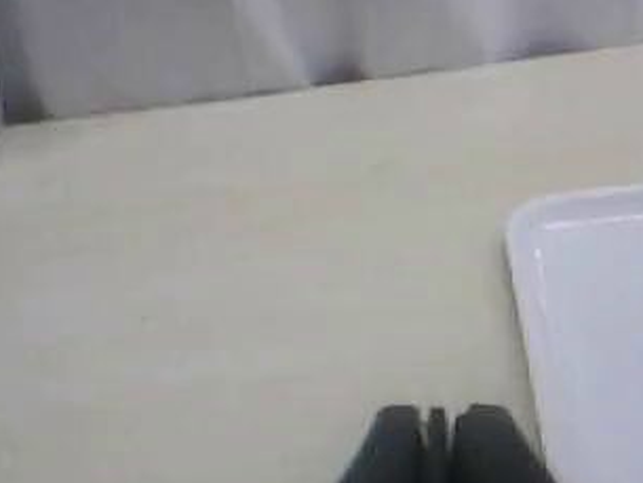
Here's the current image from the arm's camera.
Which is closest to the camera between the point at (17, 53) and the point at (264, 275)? the point at (264, 275)
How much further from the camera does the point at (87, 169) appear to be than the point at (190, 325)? 156 mm
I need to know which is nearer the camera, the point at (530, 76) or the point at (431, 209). the point at (431, 209)
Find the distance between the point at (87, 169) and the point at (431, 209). 222 mm
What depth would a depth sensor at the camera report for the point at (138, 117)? 694 mm
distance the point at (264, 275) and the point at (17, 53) 278 mm
